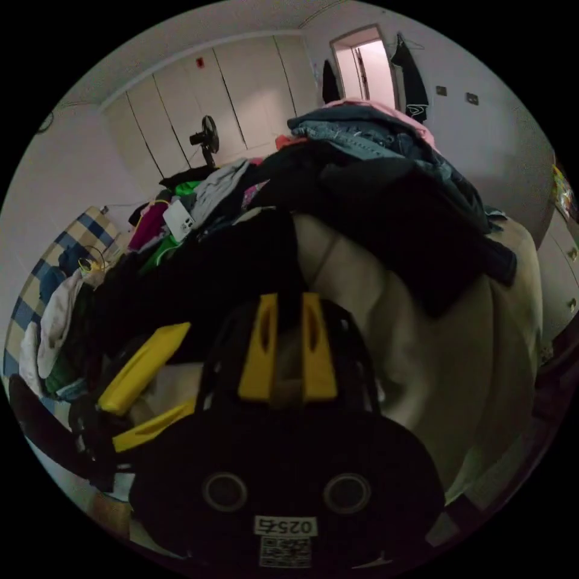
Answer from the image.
what depth is the spot at x=166, y=202 at
Use centimeters. A rough figure will do. Spell it out. Answer: forty-two centimetres
